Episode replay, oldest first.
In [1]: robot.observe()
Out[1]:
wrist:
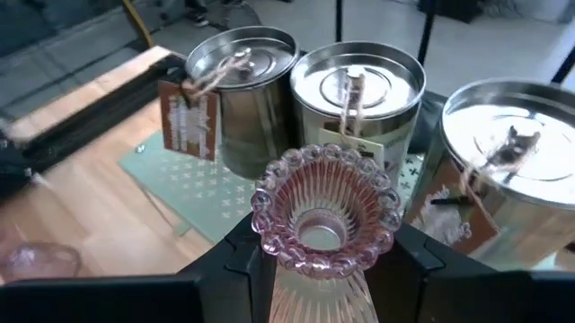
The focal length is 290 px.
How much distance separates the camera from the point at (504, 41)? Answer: About 77.7 inches.
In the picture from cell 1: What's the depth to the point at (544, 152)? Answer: About 4.8 inches.
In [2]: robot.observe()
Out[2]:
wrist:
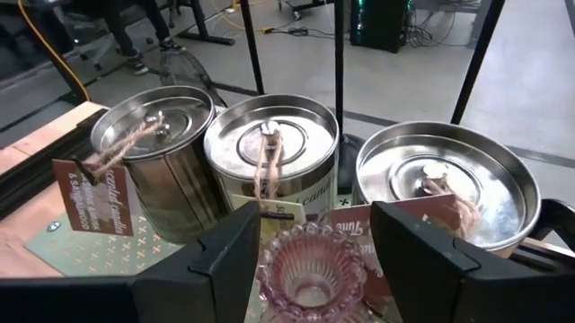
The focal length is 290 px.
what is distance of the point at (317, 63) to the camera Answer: About 95.0 inches.
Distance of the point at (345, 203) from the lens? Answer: About 9.2 inches.
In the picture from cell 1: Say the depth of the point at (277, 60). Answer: About 7.5 inches.
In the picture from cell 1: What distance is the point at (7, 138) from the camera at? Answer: About 18.5 inches.
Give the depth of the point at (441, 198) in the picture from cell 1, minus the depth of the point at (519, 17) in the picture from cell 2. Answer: -100.6 inches.
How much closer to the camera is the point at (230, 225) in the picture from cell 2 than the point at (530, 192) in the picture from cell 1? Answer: 0.9 inches.
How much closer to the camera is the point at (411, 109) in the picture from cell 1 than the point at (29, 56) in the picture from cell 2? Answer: 100.2 inches.
